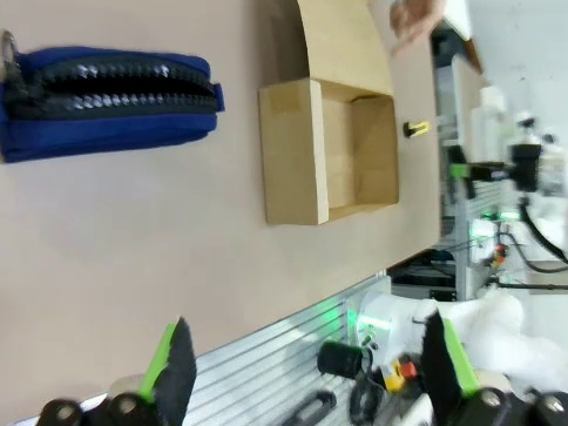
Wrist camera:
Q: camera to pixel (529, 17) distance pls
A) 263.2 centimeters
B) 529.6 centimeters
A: A)
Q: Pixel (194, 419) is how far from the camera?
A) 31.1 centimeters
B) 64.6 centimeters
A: B)
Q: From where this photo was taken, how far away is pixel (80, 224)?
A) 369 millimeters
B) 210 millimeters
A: A)
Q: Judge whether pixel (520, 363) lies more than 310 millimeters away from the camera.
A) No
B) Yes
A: B)
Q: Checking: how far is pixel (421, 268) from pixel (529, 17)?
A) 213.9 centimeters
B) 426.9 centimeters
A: A)
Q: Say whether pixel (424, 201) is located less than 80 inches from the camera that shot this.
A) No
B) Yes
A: B)
